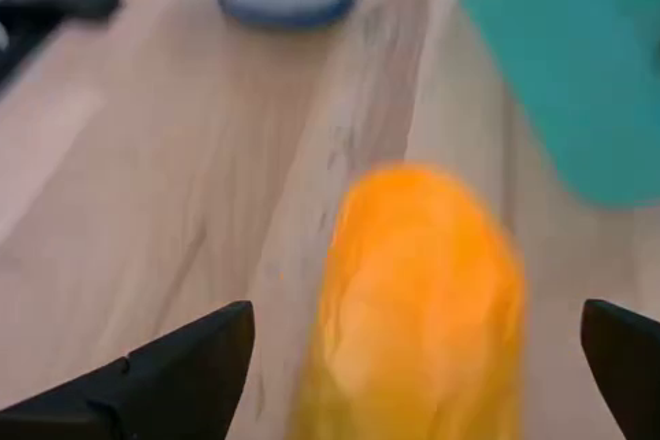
How far apart are the fingertips and the yellow-orange oblong fruit, in mm? Return JSON.
=> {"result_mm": 24}
